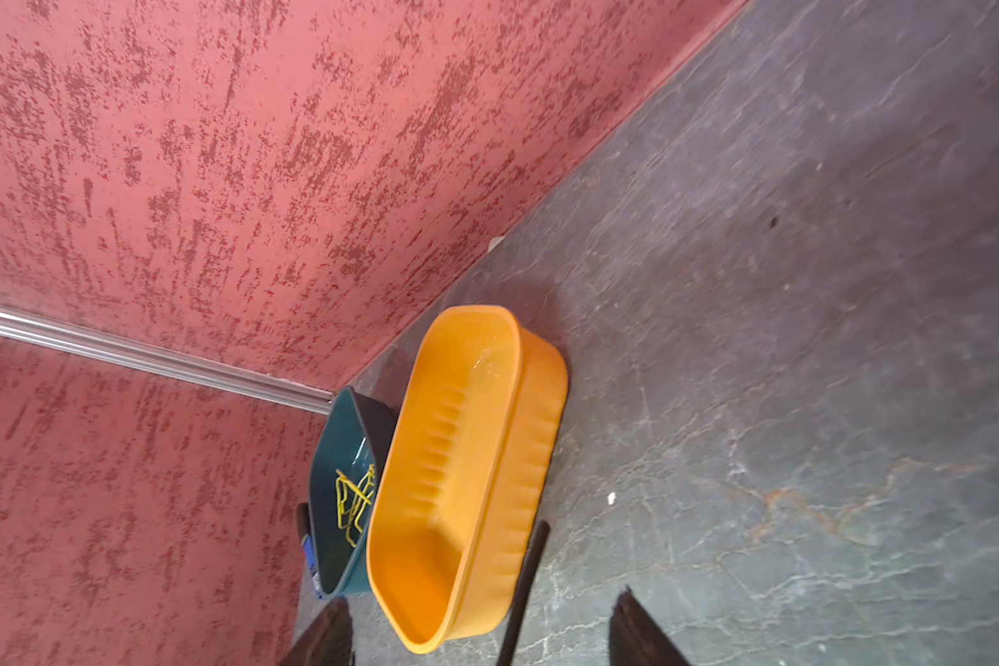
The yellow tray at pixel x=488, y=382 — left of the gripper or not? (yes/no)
No.

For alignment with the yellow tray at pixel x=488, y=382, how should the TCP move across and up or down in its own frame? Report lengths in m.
Move the gripper 0.018 m to the right and 0.108 m down.

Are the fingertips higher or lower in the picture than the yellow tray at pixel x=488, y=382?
In the picture, the fingertips appear lower than the yellow tray at pixel x=488, y=382.

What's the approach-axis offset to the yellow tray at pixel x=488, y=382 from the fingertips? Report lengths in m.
It's 0.313 m.

